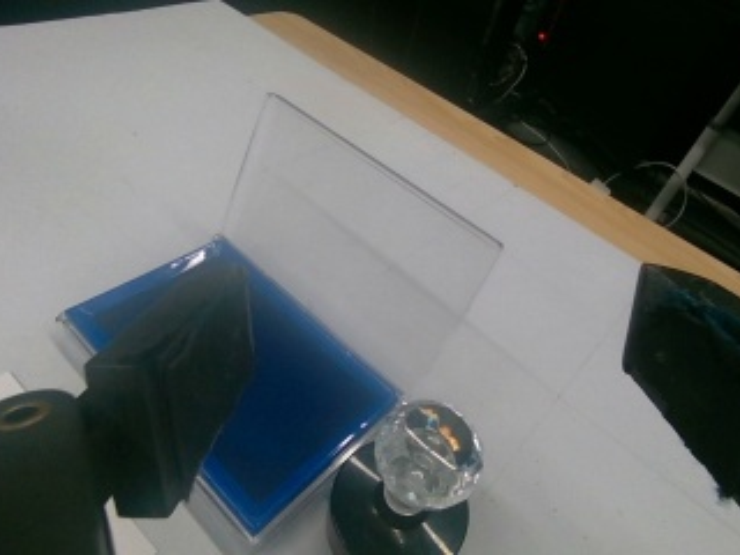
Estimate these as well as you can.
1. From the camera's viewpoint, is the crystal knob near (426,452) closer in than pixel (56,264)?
Yes.
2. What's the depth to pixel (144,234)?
Roughly 0.294 metres.
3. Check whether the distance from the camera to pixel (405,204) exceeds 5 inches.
Yes.
